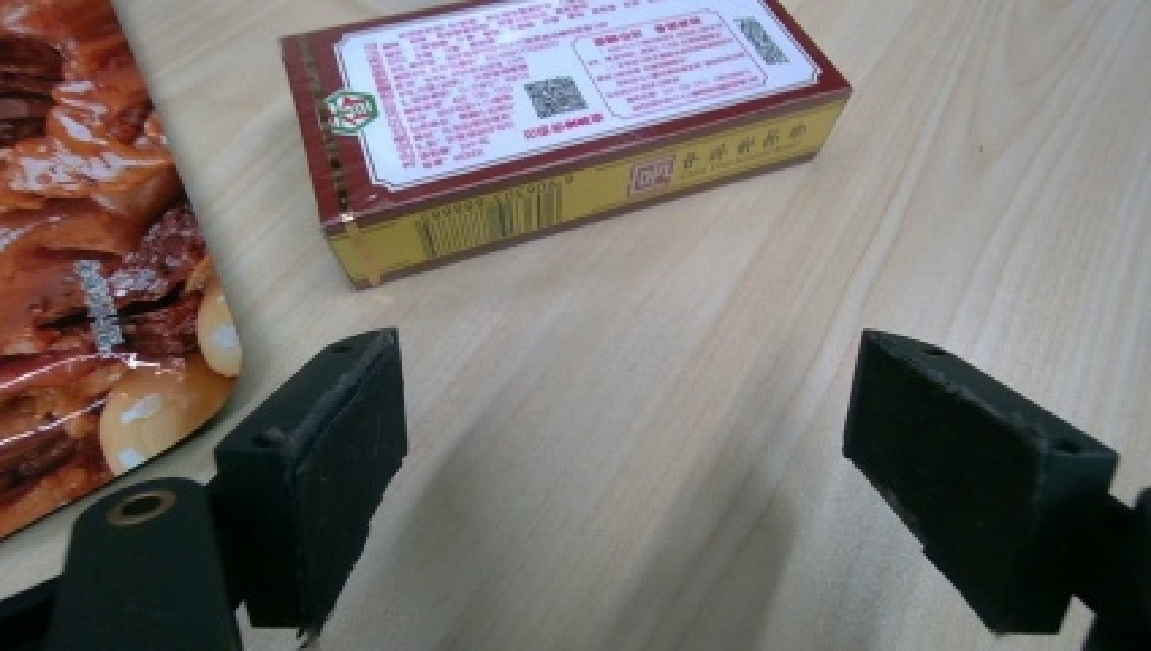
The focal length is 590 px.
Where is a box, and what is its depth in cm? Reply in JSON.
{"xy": [508, 117], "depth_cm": 12.8}
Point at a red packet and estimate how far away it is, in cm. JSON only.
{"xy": [118, 332], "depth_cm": 11.7}
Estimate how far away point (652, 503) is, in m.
0.116
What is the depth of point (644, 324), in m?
0.134
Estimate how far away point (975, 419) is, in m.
0.068
